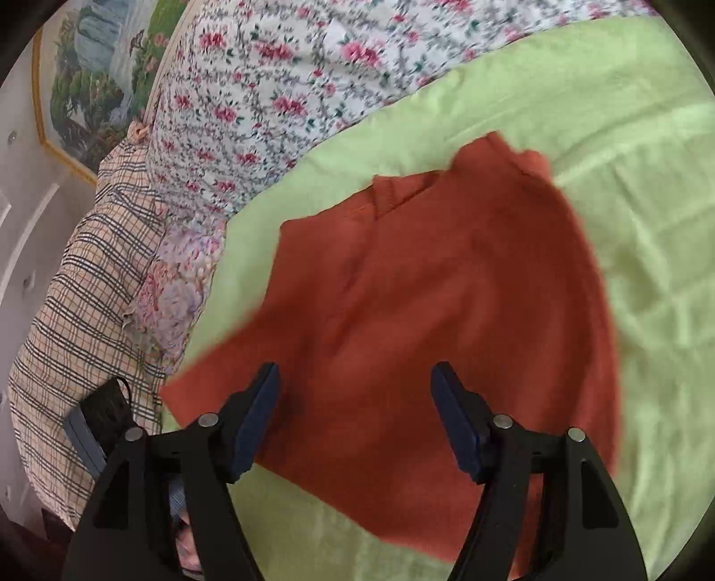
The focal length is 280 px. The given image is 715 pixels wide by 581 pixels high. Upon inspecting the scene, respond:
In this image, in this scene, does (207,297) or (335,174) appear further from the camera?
(207,297)

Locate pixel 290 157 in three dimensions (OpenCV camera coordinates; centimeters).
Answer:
(-11.3, -24.7, 43.3)

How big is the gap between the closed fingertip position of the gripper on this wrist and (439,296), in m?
0.08

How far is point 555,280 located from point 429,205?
12.1cm

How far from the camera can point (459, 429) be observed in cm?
7.7

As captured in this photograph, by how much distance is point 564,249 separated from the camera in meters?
0.12

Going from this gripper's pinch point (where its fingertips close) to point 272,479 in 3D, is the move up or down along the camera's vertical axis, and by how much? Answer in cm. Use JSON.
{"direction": "down", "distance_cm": 13.8}

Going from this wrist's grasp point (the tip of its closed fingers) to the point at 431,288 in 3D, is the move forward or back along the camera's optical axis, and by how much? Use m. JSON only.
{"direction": "forward", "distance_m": 0.054}

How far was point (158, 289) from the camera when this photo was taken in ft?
1.99

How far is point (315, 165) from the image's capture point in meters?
0.39

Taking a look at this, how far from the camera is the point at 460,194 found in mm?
186

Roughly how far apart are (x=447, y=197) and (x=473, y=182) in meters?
0.03

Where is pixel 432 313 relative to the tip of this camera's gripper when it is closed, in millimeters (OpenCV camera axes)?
(49, -26, 45)

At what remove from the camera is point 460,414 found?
0.258ft

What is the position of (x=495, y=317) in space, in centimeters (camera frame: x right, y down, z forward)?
(8.0, 1.1, 14.2)

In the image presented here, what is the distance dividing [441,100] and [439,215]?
16.5 cm

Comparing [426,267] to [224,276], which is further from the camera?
[224,276]

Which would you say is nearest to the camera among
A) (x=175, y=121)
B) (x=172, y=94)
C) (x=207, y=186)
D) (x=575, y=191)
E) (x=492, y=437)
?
(x=492, y=437)

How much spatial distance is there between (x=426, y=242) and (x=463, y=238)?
0.03 m

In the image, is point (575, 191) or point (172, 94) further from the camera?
point (172, 94)

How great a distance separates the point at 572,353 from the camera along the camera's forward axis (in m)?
0.10

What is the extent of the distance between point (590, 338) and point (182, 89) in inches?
23.34

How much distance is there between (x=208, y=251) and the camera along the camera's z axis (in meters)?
0.64

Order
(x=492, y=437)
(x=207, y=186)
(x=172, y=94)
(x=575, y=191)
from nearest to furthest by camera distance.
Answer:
(x=492, y=437) → (x=575, y=191) → (x=172, y=94) → (x=207, y=186)

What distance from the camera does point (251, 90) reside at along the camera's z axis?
1.004ft

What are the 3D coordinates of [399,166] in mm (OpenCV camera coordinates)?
(48, -141, 271)

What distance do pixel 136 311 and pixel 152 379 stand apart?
19.3cm
